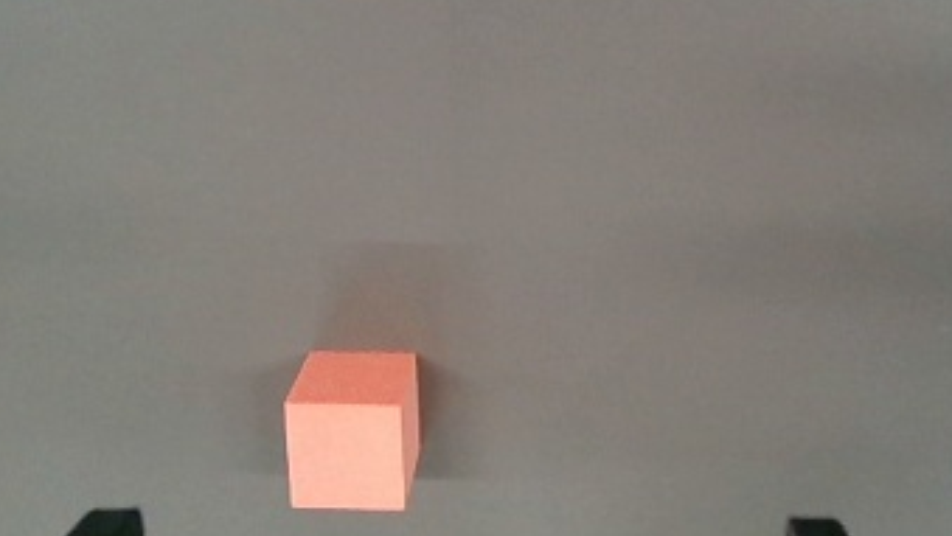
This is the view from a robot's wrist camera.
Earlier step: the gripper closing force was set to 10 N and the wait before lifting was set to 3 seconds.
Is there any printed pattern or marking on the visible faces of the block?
No, the visible faces of the block look plain, with no printed pattern or marking.
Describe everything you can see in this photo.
A single salmon-orange block sits on a plain grey surface, left of centre in the lower part of the view, with soft shadows around it. Two dark tips, probably the gripper's fingers, poke in at the bottom edge on the left and right. The rest of the surface is empty.
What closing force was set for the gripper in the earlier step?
The gripper closing force was set to 10 N.
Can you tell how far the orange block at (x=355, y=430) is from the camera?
Approximately 56.2 centimetres
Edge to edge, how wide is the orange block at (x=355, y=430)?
Approximately 7.0 centimetres
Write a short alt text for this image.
A lone salmon-orange cube rests on a grey surface, with two dark gripper tips at the bottom edge.
